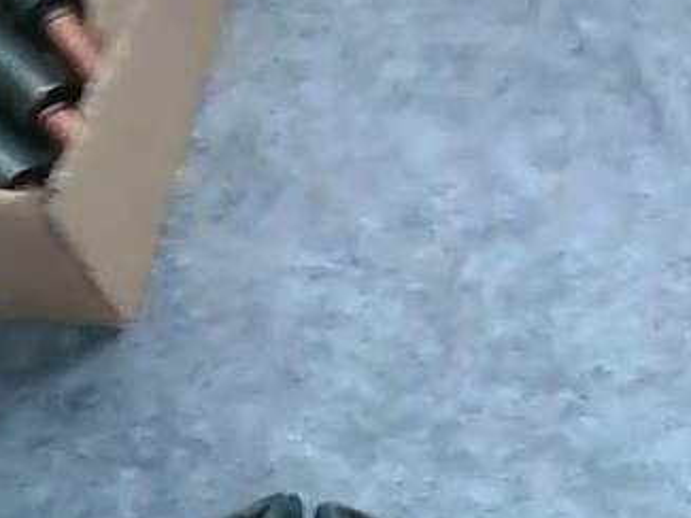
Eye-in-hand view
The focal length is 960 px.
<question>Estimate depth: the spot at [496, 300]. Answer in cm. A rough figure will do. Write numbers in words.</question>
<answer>twenty centimetres</answer>
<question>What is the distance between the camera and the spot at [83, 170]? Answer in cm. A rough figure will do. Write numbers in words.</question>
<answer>eighteen centimetres</answer>
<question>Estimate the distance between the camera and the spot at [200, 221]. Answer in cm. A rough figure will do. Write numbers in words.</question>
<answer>twenty-two centimetres</answer>
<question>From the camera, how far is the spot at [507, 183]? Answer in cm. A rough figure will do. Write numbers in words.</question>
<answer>twenty-two centimetres</answer>
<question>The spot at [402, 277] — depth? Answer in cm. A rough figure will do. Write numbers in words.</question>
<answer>twenty-one centimetres</answer>
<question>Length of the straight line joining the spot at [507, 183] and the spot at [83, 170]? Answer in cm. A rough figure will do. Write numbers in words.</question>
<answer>nine centimetres</answer>
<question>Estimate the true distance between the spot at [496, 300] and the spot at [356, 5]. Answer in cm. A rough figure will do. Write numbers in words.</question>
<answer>nine centimetres</answer>
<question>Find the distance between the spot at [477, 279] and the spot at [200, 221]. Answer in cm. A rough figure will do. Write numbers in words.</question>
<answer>seven centimetres</answer>
